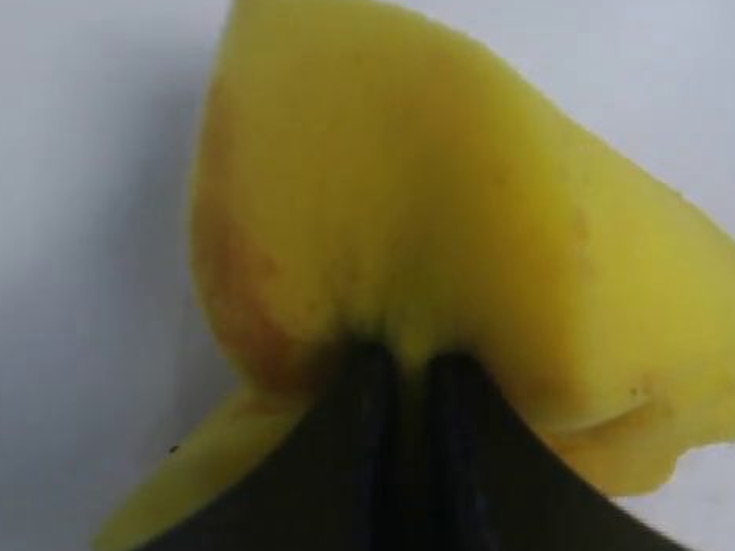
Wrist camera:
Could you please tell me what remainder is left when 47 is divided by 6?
The remainder is 5.
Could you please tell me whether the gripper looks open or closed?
Nearly closed
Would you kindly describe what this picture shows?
Two dark, blurry gripper fingers reach in from the bottom edge towards a soft-looking, folded yellow item with orange-brown patches, lying on a pale surface.
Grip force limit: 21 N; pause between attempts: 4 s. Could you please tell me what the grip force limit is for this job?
21 N
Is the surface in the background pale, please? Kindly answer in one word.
Yes
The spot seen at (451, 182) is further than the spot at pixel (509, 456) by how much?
0.045 meters
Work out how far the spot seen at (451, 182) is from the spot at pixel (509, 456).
0.057 meters
